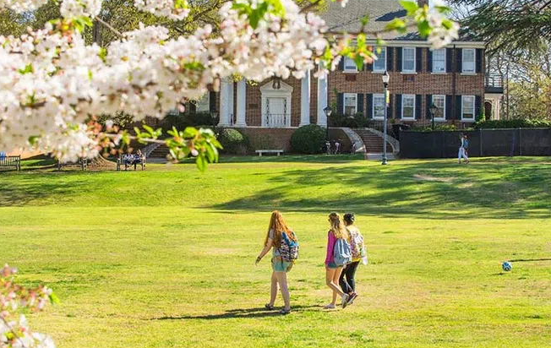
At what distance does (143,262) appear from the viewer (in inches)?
830

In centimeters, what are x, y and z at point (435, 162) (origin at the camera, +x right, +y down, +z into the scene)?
(792, -56, 4770)

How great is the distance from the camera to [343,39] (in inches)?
190

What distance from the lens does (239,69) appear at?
179 inches

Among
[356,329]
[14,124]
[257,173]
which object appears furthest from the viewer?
[257,173]

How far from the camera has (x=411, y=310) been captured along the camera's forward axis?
15.6 m

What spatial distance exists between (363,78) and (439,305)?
47.7 m

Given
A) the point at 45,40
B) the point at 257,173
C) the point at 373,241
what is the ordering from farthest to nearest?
the point at 257,173
the point at 373,241
the point at 45,40

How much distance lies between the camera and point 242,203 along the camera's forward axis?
37.5 metres

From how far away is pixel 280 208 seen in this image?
36.1 metres

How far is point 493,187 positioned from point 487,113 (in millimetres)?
32650

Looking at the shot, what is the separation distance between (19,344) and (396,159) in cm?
4709

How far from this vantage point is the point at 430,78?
6320 cm

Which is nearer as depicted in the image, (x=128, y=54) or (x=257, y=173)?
(x=128, y=54)

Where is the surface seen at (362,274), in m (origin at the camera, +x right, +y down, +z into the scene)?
(1.76, 2.02, 19.42)

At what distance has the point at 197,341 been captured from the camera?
44.8 ft

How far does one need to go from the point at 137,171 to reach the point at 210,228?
1652 centimetres

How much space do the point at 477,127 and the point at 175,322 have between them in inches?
1804

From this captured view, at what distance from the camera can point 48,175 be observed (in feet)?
144

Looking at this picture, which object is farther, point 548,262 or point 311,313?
point 548,262

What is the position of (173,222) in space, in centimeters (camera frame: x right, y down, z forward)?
(-317, 151, 2990)

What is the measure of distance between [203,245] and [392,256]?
16.3ft

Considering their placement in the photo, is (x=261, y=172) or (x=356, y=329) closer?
(x=356, y=329)
